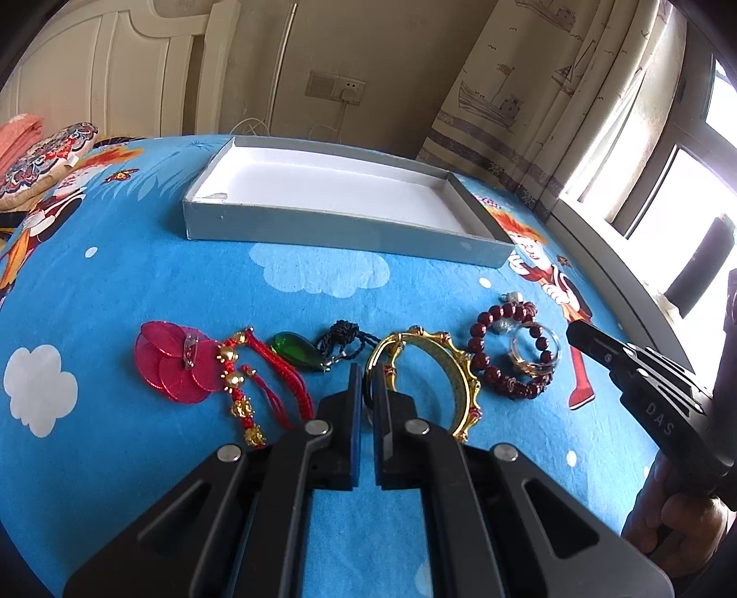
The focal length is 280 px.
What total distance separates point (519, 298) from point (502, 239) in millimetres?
74

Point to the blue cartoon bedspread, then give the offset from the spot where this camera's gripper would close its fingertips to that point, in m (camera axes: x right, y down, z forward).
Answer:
(138, 276), offset (-0.152, -0.052, 0.013)

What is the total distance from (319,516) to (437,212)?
0.310m

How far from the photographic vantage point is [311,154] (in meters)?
0.301

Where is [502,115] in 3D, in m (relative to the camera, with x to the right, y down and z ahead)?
(0.327, -0.454, 0.518)

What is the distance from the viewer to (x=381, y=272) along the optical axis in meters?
0.210

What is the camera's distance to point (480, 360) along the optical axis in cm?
16.7

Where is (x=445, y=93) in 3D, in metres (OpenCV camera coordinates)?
(0.259, -0.700, 0.732)

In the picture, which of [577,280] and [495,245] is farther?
[577,280]

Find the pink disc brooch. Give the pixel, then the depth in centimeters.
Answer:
[175, 364], 9.7 centimeters

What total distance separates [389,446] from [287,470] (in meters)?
0.028

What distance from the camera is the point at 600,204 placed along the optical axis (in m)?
0.537

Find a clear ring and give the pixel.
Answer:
(535, 354)

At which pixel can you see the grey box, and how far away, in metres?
(341,232), 0.203 metres

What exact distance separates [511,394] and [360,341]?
0.341 feet

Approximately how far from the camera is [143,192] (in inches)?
7.92

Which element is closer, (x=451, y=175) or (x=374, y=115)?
(x=451, y=175)

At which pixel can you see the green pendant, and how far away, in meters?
(295,352), 0.141 meters

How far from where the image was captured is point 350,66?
2.079ft

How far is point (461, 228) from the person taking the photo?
0.985ft

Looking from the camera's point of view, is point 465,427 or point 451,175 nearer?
point 465,427

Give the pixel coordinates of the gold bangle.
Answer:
(463, 368)

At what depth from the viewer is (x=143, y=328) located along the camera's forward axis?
0.305 ft
